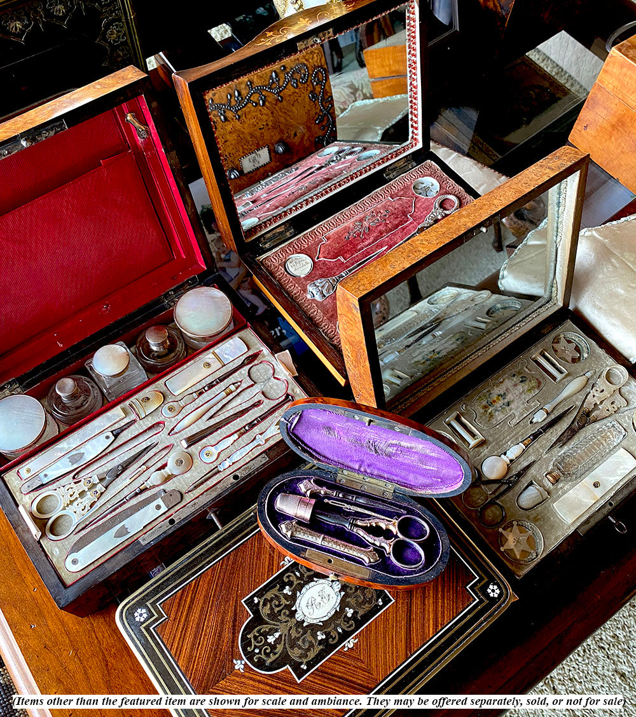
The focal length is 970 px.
Q: Camera distance of the wooden box lid at (275, 623)? (Unit: cm) Number only.
A: 61.6
Q: Q: distance between the glass perfume bottle at (116, 370) and the pink velvet tray at (360, 239)? (Unit: cm) Number only.
A: 20.7
Q: Tell me if the scissors at (72, 498) is beyond 33 cm from the camera. Return a boolean.
A: true
